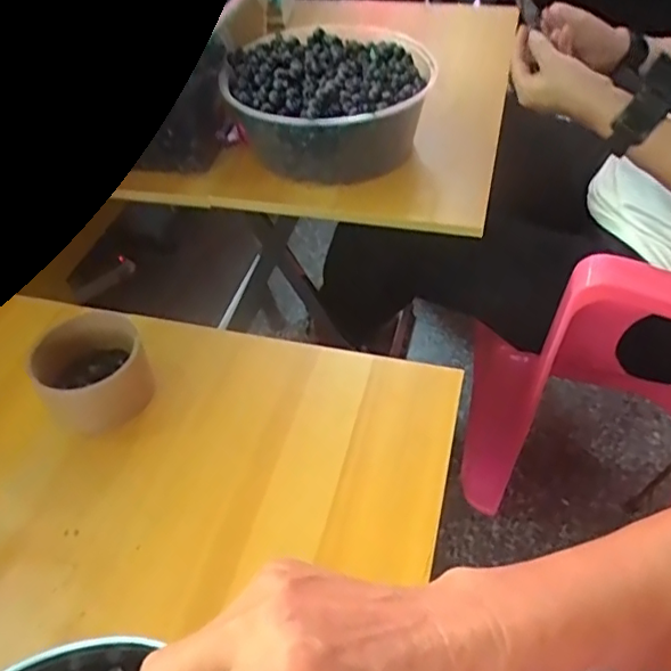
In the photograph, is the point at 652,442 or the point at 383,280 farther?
the point at 652,442

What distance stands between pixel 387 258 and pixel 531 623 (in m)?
0.635

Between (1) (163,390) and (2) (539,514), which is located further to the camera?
(2) (539,514)

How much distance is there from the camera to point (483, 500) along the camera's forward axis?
39.16 inches

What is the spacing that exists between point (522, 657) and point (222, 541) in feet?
0.774

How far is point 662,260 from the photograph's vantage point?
73.1 cm

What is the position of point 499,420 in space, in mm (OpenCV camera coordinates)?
(234, 122, 907)

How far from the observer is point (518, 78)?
2.415 ft

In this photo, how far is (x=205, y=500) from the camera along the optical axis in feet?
1.463

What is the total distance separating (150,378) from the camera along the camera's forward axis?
504 mm

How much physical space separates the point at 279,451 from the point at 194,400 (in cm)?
8.6

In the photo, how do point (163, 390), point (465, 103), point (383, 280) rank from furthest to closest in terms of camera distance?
1. point (383, 280)
2. point (465, 103)
3. point (163, 390)

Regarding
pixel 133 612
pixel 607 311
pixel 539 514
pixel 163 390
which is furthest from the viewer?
pixel 539 514

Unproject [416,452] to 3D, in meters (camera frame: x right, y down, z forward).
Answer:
(0.059, 0.086, 0.467)

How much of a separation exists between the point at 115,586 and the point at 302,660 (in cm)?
23.6

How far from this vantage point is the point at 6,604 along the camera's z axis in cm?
39.8

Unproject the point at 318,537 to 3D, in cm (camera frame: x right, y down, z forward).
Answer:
(-1.2, 13.6, 42.8)

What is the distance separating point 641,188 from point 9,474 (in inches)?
27.19

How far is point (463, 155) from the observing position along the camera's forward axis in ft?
2.679

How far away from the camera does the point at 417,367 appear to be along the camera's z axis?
0.512 metres

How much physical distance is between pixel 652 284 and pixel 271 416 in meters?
0.410

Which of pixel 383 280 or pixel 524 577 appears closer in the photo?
pixel 524 577

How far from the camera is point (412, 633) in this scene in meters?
0.233
